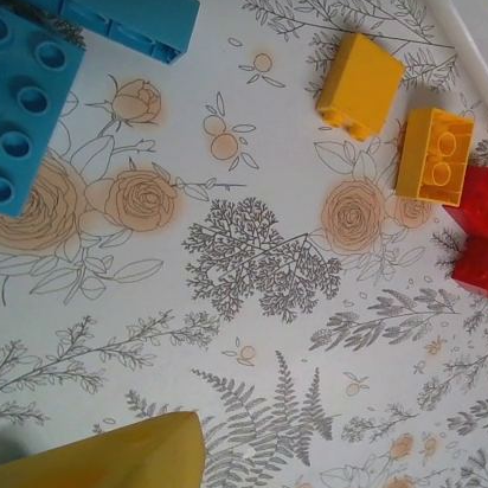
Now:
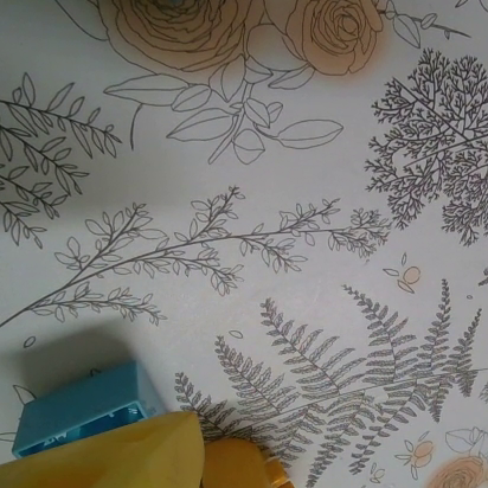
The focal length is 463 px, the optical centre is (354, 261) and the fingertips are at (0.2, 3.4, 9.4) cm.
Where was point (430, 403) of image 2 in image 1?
[296, 450]
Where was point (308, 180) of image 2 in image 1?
[144, 301]
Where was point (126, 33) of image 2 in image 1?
out of view
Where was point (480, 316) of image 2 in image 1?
[319, 374]
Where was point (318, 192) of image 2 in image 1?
[153, 307]
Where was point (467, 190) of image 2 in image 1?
[276, 284]
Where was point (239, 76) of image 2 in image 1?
[77, 245]
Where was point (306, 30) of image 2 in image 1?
[120, 207]
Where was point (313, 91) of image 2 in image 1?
[134, 243]
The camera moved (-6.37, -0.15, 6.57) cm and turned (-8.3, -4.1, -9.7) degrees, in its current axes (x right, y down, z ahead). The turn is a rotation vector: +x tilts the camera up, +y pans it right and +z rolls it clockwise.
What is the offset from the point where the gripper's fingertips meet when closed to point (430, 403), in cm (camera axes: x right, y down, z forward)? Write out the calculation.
Match in image 1: (296, 450)
Lens distortion: small
Corrected for the turn = (296, 450) rotated by (8.3, 4.1, 9.7) degrees = (307, 366)
Shift in x = 307 - 430 = -123 px
Pixels from centre = 307 - 354 = -47 px
Depth = (focal length * move right - pixels from centre * move ahead) / shift = (463 * (-6.37) - (-47) * 6.57) / (-123) = (-2949.31 - (-308.79)) / (-123) = -2640.52 / (-123) = 21.5 cm
Right of the camera = (x - centre x) * depth / focal length = (430 - 354) * 21.5 / 463 = 3.5 cm
Down from the camera = (y - centre y) * depth / focal length = (403 - 261) * 21.5 / 463 = 6.6 cm
From the fingertips = (right, down, depth) - fingertips = (3.5, 6.6, 21.5) - (0.2, 3.4, 9.4) = (3.3, 3.2, 12.1) cm
Between the fingers? no
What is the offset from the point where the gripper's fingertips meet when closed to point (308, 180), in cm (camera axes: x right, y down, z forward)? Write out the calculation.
Match in image 1: (144, 301)
Lens distortion: small
Corrected for the turn = (144, 301) rotated by (8.3, 4.1, 9.7) degrees = (184, 202)
Shift in x = 184 - 308 = -124 px
Pixels from centre = 184 - 354 = -170 px
Depth = (focal length * move right - pixels from centre * move ahead) / shift = (463 * (-6.37) - (-170) * 6.57) / (-124) = (-2949.31 - (-1116.9)) / (-124) = -1832.41 / (-124) = 14.8 cm
Right of the camera = (x - centre x) * depth / focal length = (308 - 354) * 14.8 / 463 = -1.5 cm
Down from the camera = (y - centre y) * depth / focal length = (180 - 261) * 14.8 / 463 = -2.6 cm
From the fingertips = (right, down, depth) - fingertips = (-1.5, -2.6, 14.8) - (0.2, 3.4, 9.4) = (-1.7, -6.0, 5.4) cm
Between the fingers? no
